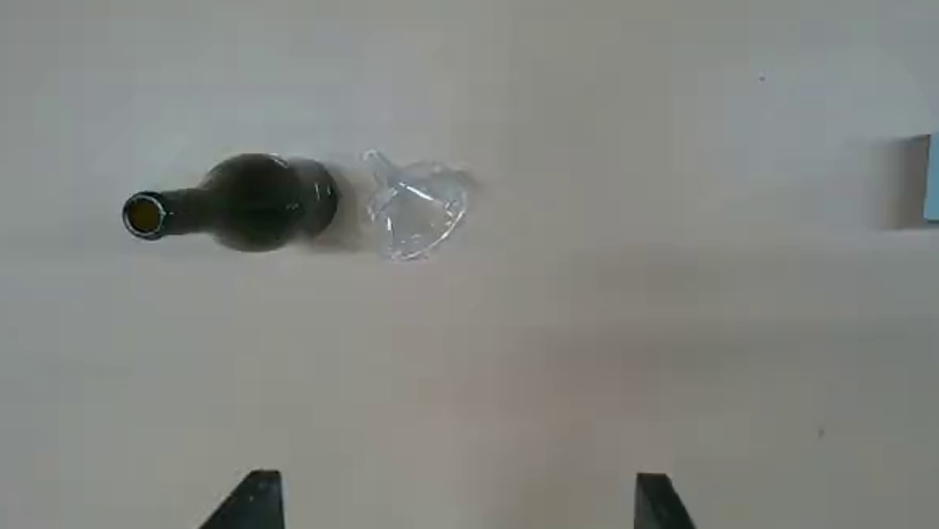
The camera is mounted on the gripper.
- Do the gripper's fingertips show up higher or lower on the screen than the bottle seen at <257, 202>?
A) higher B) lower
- B) lower
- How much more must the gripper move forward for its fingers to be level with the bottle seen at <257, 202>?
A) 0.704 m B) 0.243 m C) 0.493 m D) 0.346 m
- D) 0.346 m
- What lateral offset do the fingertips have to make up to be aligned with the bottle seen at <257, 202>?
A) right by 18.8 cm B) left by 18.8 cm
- B) left by 18.8 cm
